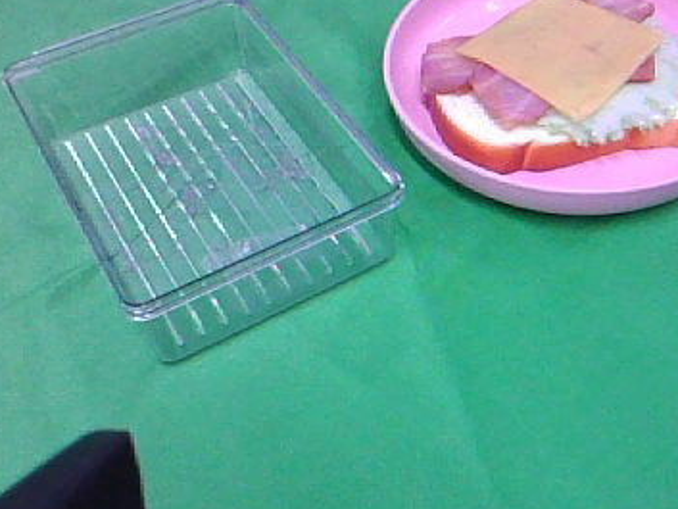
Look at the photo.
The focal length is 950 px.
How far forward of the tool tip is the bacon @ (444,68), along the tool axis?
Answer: Looks like 16.6 in.
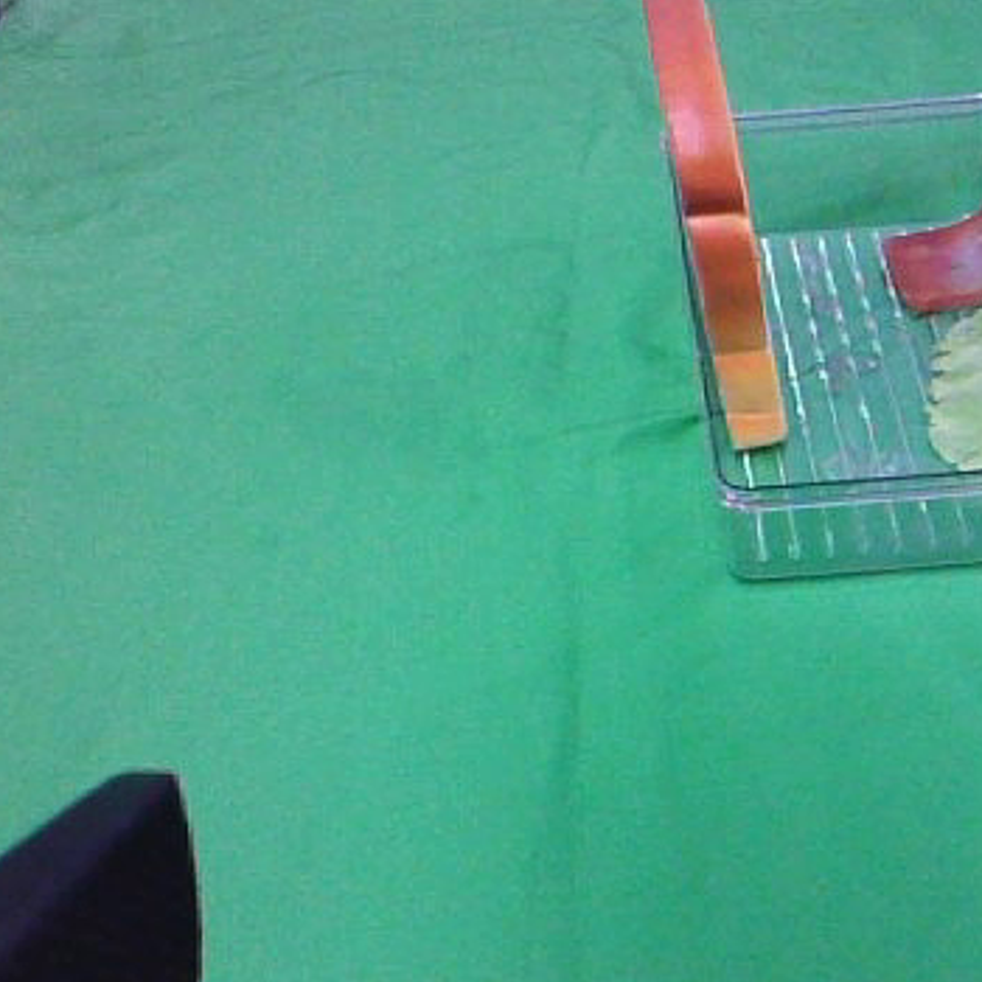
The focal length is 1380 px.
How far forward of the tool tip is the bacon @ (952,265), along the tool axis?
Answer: Looks like 16.8 in.
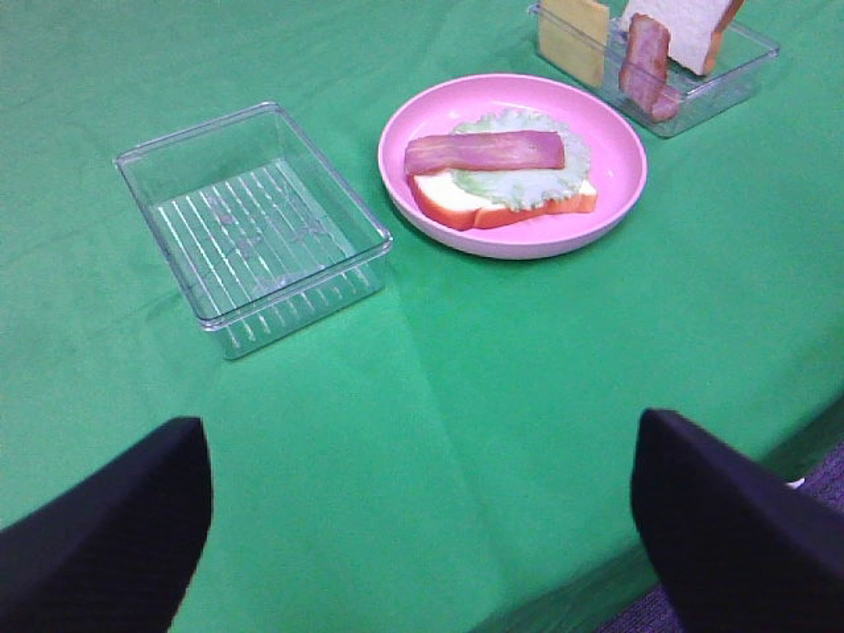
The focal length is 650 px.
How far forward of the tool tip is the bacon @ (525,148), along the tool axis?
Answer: Looks like 16.4 in.
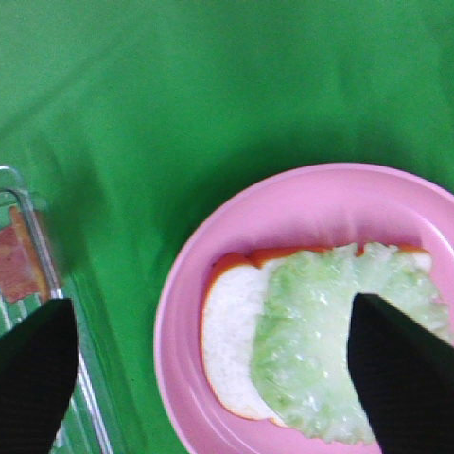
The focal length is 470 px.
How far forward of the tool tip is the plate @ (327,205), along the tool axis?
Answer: Looks like 6.0 in.
